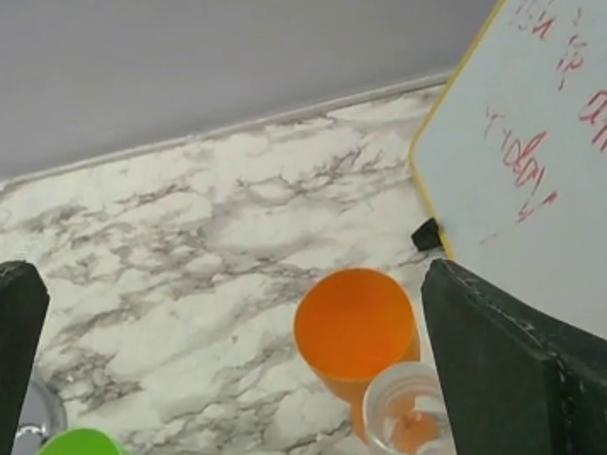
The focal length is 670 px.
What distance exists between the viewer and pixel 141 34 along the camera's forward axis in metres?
0.731

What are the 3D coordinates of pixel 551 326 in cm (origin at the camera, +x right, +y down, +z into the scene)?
(3.7, 1.5, 10.3)

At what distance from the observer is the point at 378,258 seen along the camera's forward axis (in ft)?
2.208

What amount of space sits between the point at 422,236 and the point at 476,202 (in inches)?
2.75

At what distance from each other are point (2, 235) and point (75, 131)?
167 millimetres

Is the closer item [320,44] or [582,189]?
[582,189]

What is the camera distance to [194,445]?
0.613 m

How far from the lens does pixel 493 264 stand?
56.8 cm

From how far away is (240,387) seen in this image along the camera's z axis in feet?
2.082

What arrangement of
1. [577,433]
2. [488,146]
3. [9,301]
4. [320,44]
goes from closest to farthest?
[577,433] → [9,301] → [488,146] → [320,44]

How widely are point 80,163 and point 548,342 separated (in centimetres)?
86.8

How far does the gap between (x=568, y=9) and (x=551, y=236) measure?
174 mm

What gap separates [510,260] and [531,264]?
22 millimetres

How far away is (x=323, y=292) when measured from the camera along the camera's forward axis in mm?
482

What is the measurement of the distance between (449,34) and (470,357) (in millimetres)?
700

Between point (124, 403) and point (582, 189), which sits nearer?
point (582, 189)

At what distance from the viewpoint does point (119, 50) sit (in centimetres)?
74.7

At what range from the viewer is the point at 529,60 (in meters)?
0.547

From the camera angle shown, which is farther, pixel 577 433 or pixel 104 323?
pixel 104 323

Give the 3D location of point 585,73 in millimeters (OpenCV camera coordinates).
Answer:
(204, -112, 492)

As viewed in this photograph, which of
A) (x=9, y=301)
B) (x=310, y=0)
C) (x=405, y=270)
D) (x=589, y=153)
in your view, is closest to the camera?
(x=9, y=301)

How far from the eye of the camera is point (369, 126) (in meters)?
0.778

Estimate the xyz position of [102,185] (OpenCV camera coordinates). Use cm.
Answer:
(-26.2, -5.5, 85.1)
